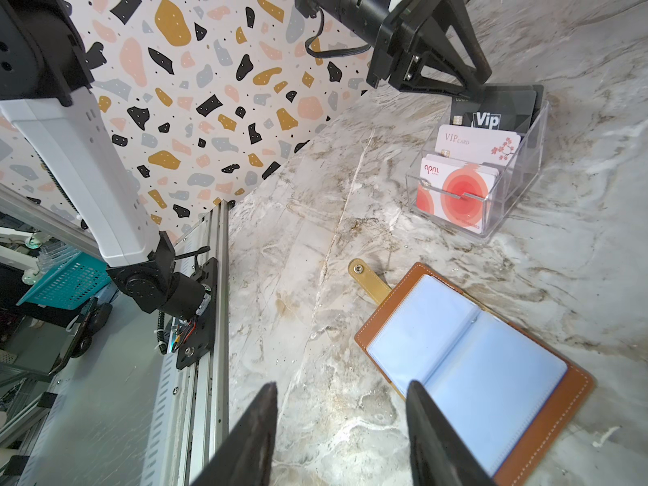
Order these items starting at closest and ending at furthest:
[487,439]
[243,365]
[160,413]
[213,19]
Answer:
[487,439] → [243,365] → [160,413] → [213,19]

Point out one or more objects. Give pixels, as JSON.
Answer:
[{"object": "clear case", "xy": [524, 168]}]

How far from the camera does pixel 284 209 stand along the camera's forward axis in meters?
0.527

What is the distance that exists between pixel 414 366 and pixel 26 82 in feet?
1.297

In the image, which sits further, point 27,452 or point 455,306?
point 27,452

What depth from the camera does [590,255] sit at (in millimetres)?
204

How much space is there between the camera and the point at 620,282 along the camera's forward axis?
185 mm

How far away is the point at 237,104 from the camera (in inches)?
24.55

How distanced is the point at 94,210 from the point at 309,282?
0.868ft

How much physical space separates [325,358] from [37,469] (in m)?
0.620

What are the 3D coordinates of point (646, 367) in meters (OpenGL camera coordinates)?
(0.203, -0.073, -0.158)

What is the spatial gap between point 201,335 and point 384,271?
30.6 cm

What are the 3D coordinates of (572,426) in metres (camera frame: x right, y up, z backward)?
(0.159, -0.110, -0.164)

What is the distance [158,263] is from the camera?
40.2 cm

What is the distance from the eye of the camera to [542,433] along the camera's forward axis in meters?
0.168

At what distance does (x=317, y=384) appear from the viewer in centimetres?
28.7

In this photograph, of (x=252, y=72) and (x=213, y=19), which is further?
(x=252, y=72)

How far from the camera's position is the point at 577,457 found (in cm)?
15.7
